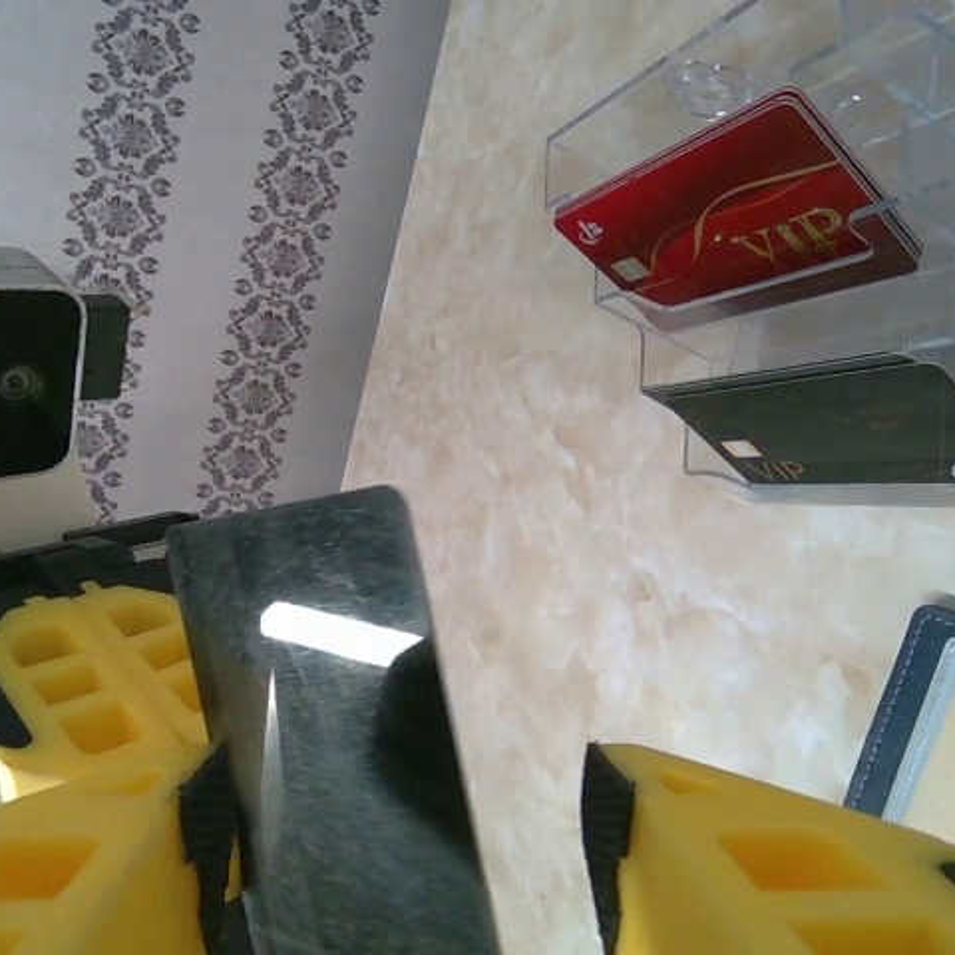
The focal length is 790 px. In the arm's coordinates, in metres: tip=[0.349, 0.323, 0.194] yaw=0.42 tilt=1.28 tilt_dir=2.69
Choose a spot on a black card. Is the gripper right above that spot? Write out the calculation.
Black card: pixel (874, 418)
Where the gripper would land: (409, 781)
Gap right in the picture ≈ -0.019 m (measured parallel to the ground, though from here the point appears right of the landing spot)
Gap up in the picture ≈ 0.086 m
Picture right, in the arm's axes = (cos(yaw), sin(yaw)) = (cos(0.42), sin(0.42)) = (0.913, 0.408)
Picture up, in the arm's axes = (-sin(yaw), cos(yaw)) = (-0.408, 0.913)
Move = gap right × picture right + gap up × picture up = -0.019 × (0.913, 0.408) + 0.086 × (-0.408, 0.913) = (-0.052, 0.071) m
Goal = tip + move = (0.349, 0.323) + (-0.052, 0.071) = (0.297, 0.394) m
Length of the move = √((-0.052)² + 0.071²) = 0.088 m
Lined up (within 0.02 m)? 0.088 ≥ 0.02, so no
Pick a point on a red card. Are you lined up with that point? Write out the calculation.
Red card: pixel (729, 223)
Where the gripper would land: (409, 781)
Gap right in the picture ≈ -0.021 m (measured parallel to the ground, though from here the point appears right of the landing spot)
Gap up in the picture ≈ 0.135 m
Picture right, in the arm's axes = (cos(yaw), sin(yaw)) = (cos(0.42), sin(0.42)) = (0.913, 0.408)
Picture up, in the arm's axes = (-sin(yaw), cos(yaw)) = (-0.408, 0.913)
Move = gap right × picture right + gap up × picture up = -0.021 × (0.913, 0.408) + 0.135 × (-0.408, 0.913) = (-0.074, 0.115) m
Goal = tip + move = (0.349, 0.323) + (-0.074, 0.115) = (0.275, 0.438) m
Length of the move = √((-0.074)² + 0.115²) = 0.137 m
Lined up (within 0.02 m)? 0.137 ≥ 0.02, so no
